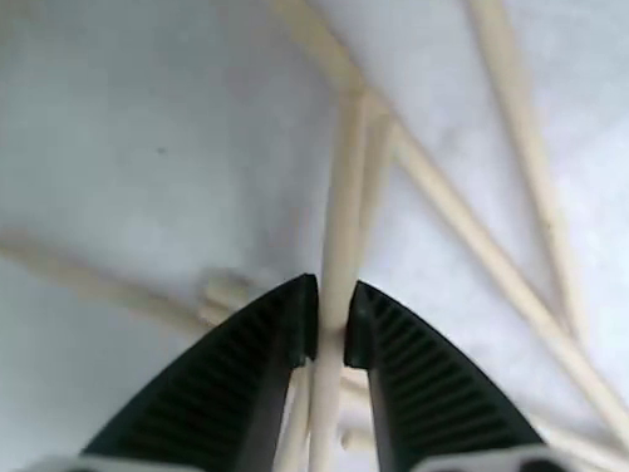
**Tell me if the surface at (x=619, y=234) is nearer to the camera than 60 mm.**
no

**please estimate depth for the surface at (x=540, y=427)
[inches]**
The surface at (x=540, y=427) sits about 5.5 in away.

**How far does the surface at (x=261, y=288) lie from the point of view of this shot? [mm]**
136 mm, roughly.

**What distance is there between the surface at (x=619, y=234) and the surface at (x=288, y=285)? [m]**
Around 0.073 m.

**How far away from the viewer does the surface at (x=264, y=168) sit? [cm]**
Close to 12.5 cm.

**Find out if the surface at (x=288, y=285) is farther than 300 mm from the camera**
no

